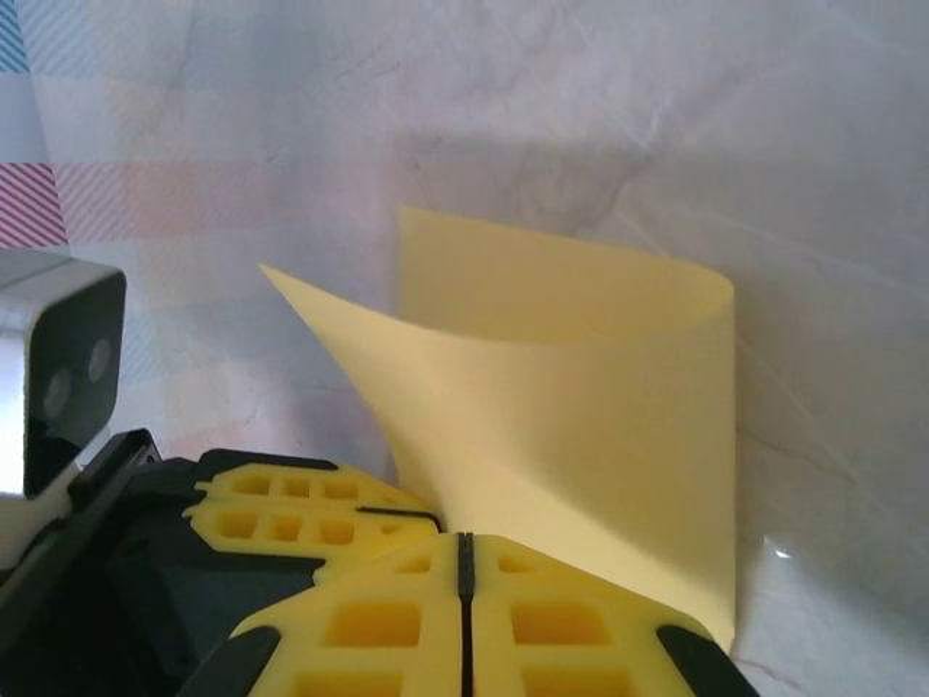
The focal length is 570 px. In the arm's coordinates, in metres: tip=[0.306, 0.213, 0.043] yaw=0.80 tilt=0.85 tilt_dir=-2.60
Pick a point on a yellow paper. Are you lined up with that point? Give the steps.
Yellow paper: pixel (546, 385)
Going straight down, the gripper lands at: (586, 496)
Offset right in the image ≈ -0.009 m
Offset up in the image ≈ 0.021 m
Image right, in the arm's axes = (cos(yaw), sin(yaw)) = (cos(0.80), sin(0.80)) = (0.697, 0.717)
Image up, in the arm's axes = (-sin(yaw), cos(yaw)) = (-0.717, 0.697)
Move = offset right × image right + offset up × image up = -0.009 × (0.697, 0.717) + 0.021 × (-0.717, 0.697) = (-0.021, 0.008) m
Target = tip + move = (0.306, 0.213) + (-0.021, 0.008) = (0.285, 0.221) m
Distance to move = √((-0.021)² + 0.008²) = 0.022 m
Lined up (within 0.02 m)? 0.022 ≥ 0.02, so no
